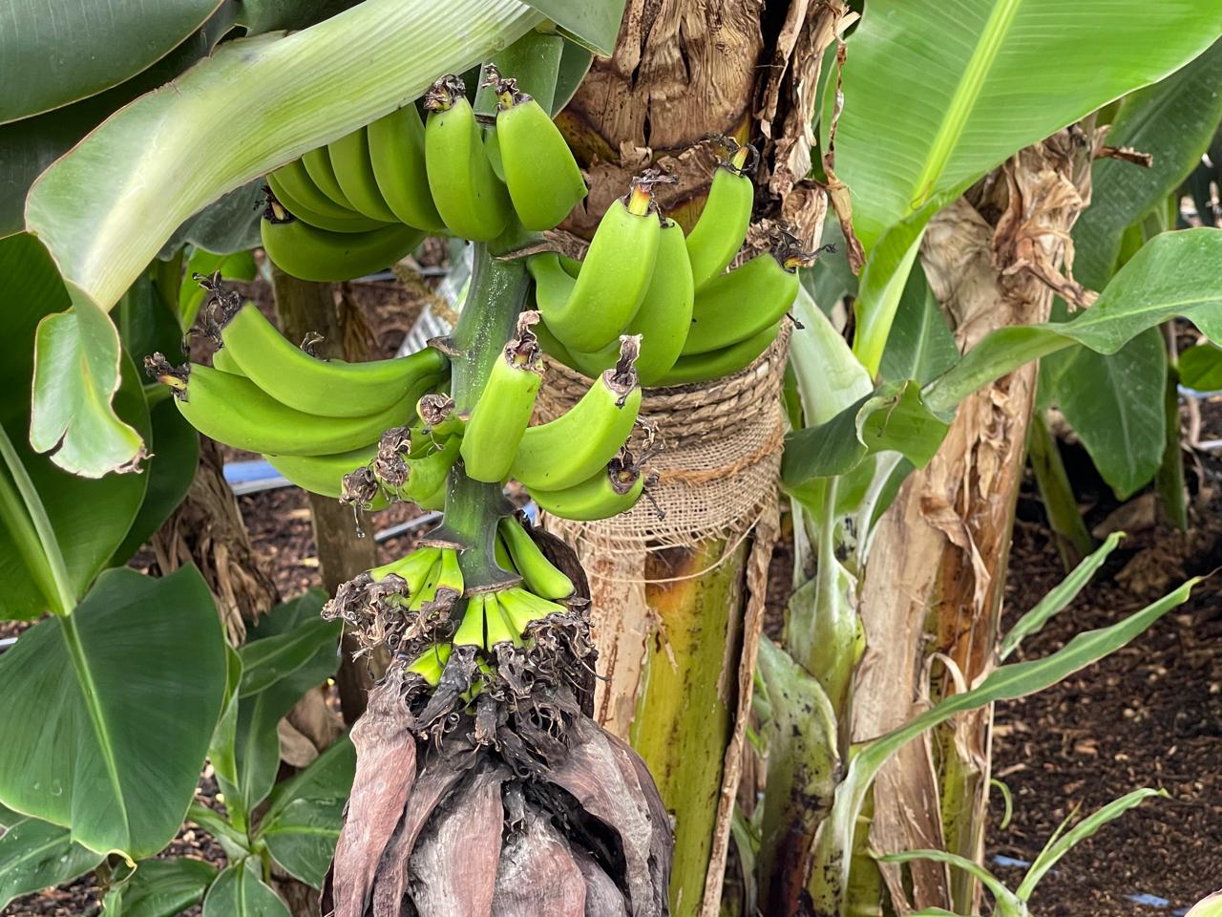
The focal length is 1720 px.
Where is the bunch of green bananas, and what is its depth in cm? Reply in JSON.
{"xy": [420, 183], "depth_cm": 110.4}
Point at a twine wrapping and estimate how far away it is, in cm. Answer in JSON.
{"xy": [689, 458], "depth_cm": 133.7}
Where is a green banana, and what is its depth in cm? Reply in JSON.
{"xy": [266, 415], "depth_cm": 111.5}
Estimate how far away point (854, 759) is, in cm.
170.5
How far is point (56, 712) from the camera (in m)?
1.637
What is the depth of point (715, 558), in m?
1.414
